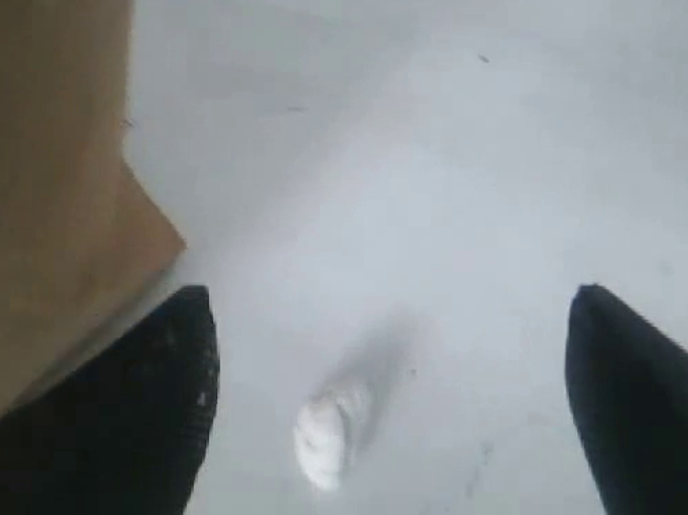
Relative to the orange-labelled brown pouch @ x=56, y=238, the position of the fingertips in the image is lower.
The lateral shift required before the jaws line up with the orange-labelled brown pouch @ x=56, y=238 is 3.2 in left.
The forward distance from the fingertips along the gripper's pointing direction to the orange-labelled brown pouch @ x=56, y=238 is 1.9 in.
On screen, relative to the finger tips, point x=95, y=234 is higher.
